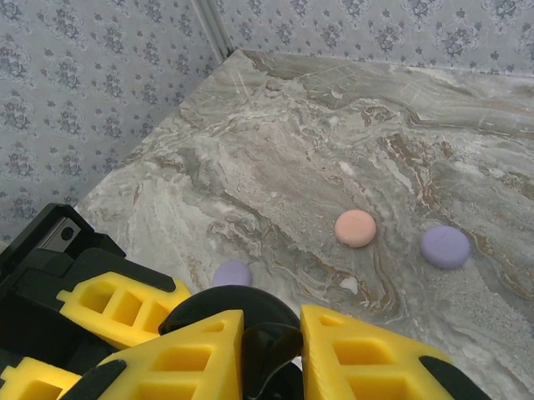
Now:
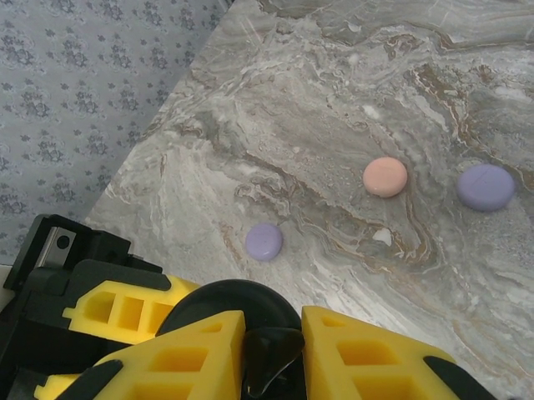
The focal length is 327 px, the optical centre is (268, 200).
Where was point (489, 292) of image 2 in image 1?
[446, 346]
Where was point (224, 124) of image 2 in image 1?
[205, 162]
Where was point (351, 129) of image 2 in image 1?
[327, 181]
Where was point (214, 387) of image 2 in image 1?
on the gripper
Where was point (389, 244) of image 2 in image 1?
[355, 292]
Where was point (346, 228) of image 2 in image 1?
[315, 274]
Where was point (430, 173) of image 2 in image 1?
[397, 229]
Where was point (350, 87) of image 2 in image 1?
[329, 144]
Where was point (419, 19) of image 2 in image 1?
[392, 96]
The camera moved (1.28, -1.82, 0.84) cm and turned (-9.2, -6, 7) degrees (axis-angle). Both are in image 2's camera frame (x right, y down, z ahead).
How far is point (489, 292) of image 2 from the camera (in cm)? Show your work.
Same point in image 1: (446, 346)
Lens distortion: small
With the camera's turn undone = (446, 346) rotated by (9.2, 6, -7) degrees = (496, 270)
Parallax in y = 270 - 292 = -22 px
Pixels from centre = 270 - 200 = 70 px
Depth = (focal length * move down - pixels from centre * move ahead) / parallax = (327 * (-1.82) - 70 * 0.84) / (-22) = (-595.14 - 58.8) / (-22) = -653.94 / (-22) = 29.7 cm
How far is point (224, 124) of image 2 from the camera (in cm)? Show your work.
Same point in image 1: (205, 162)
Lens distortion: small
With the camera's turn undone = (205, 162) rotated by (9.2, 6, -7) degrees = (231, 115)
Parallax in y = 115 - 124 = -9 px, too small to triangulate
Estimated depth ~ 56.8 cm
